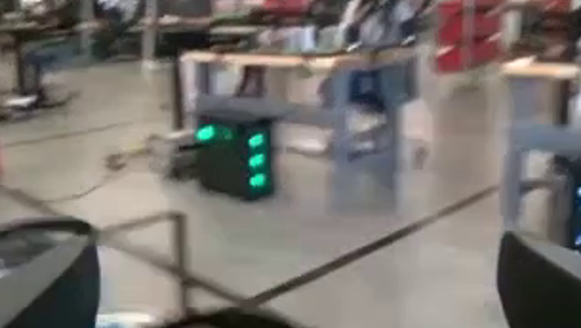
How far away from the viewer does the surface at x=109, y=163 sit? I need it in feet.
14.3
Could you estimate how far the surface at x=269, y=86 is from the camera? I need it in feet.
12.7
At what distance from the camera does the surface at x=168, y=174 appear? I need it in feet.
13.4
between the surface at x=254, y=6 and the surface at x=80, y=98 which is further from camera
surface at x=80, y=98
